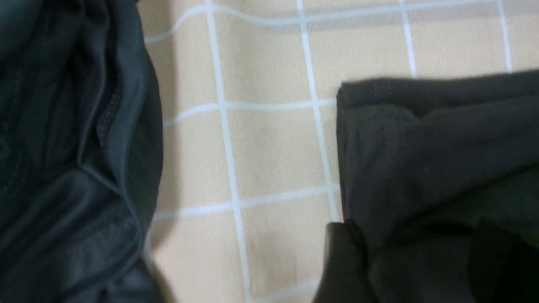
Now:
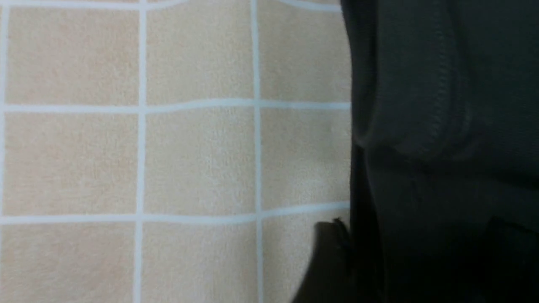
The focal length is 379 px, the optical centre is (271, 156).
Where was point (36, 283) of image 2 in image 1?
out of view
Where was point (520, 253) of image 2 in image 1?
on the gripper
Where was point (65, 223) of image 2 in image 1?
out of view
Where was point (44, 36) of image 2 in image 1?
out of view
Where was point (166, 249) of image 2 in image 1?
out of view
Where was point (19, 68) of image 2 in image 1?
out of view
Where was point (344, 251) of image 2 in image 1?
on the gripper
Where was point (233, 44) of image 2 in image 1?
out of view
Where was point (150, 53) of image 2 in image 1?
out of view
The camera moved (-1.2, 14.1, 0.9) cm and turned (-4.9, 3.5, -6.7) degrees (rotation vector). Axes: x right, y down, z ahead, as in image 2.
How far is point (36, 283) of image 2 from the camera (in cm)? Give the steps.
In image 1: out of view, so can't triangulate
Depth by eye: about 13.4 cm
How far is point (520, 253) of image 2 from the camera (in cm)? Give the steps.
In image 1: it moves with the camera, so can't triangulate
Depth by eye: about 10.1 cm
